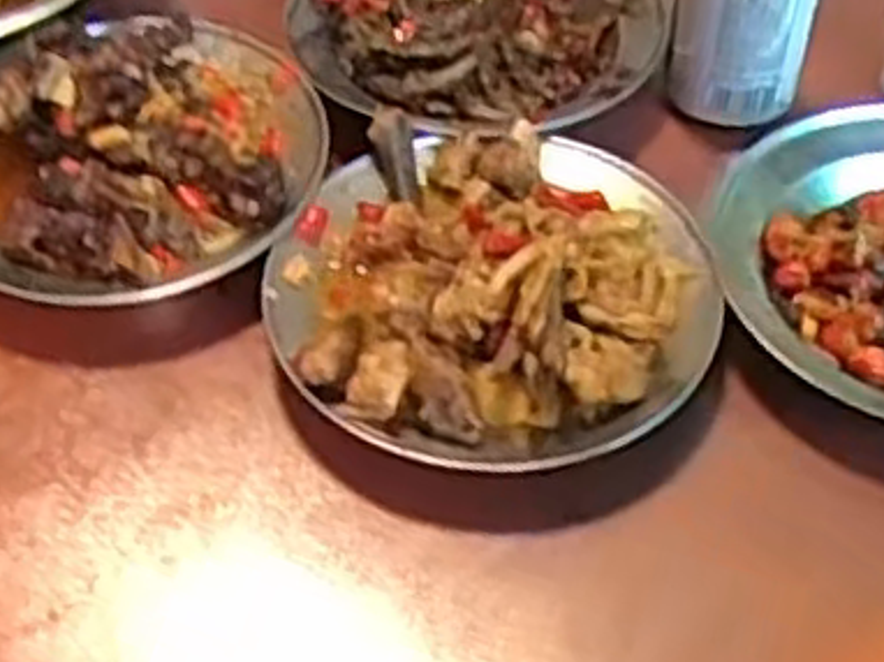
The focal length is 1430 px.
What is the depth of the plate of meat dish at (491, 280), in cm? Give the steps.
Endpoints: (261, 302), (723, 302)
Physical span ≈ 19.7 cm
Span in the image = 723 − 261 = 462 px
Distance = focal length × physical span ÷ span in the image = 1430 × 19.7 ÷ 462 = 61.0 cm
